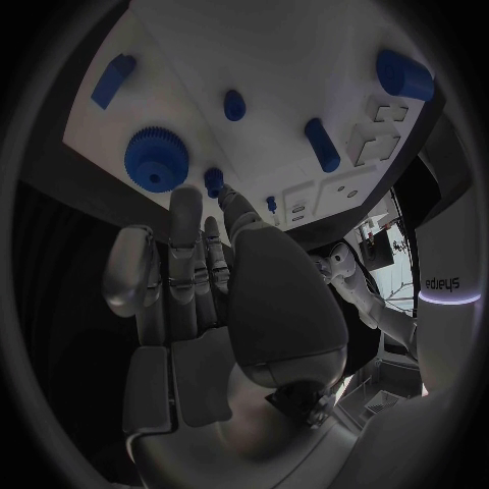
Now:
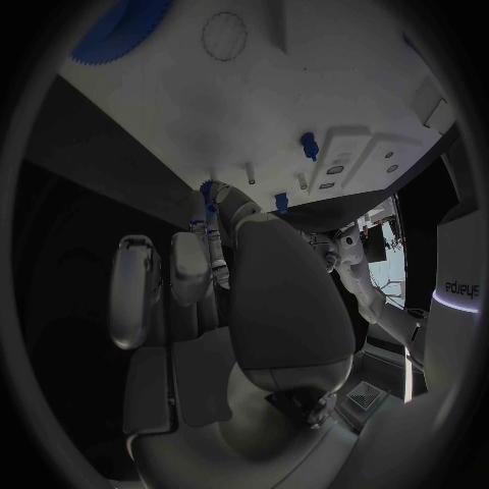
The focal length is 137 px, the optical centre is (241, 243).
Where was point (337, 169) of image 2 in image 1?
[300, 208]
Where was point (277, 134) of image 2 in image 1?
[250, 202]
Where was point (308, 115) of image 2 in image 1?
[265, 189]
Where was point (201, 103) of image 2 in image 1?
[205, 198]
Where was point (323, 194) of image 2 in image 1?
[299, 222]
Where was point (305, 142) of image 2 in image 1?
[267, 202]
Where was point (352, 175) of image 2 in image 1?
[317, 207]
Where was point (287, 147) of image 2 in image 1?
[259, 205]
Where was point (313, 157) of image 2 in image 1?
[273, 211]
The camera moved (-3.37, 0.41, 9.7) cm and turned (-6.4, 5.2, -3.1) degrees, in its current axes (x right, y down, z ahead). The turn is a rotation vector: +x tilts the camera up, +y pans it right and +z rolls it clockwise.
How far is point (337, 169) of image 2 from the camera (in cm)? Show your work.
Match in image 1: (300, 208)
Lens distortion: too large to triangulate
Depth by eye ≈ 14.3 cm
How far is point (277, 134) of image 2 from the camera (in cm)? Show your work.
Match in image 1: (250, 202)
Lens distortion: too large to triangulate
Depth by eye ≈ 10.6 cm
